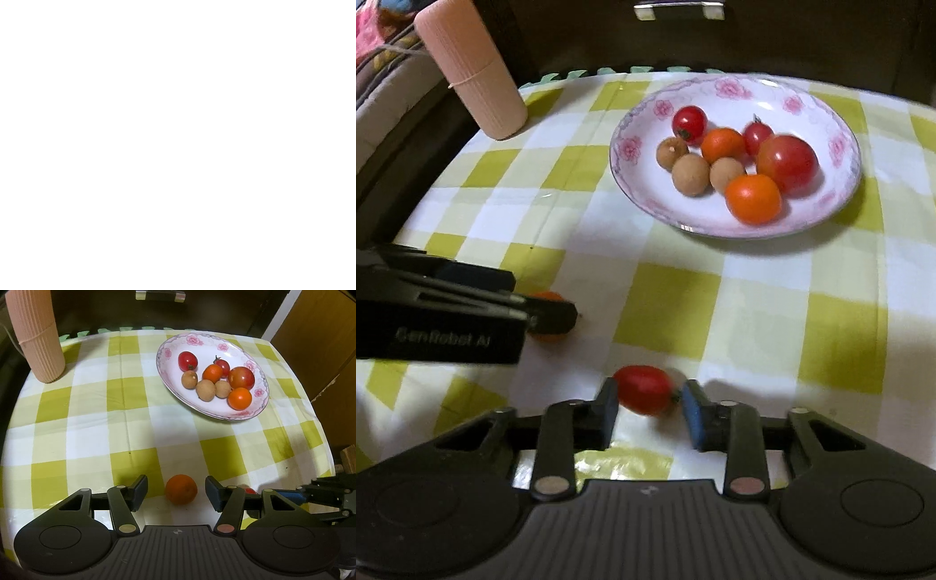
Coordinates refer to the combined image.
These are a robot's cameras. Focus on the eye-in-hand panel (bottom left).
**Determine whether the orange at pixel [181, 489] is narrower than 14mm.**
No

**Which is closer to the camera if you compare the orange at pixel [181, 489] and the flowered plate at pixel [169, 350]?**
The orange

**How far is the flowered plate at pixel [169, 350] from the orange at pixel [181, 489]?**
203mm

